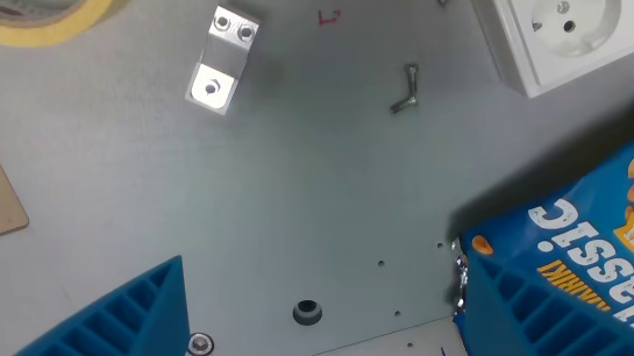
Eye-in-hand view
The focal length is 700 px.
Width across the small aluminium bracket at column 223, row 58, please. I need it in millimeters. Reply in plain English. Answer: The small aluminium bracket at column 223, row 58: about 22 millimeters.
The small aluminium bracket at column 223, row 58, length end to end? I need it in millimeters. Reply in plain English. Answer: around 52 millimeters
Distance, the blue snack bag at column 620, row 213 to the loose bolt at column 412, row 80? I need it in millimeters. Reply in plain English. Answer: Just about 128 millimeters.
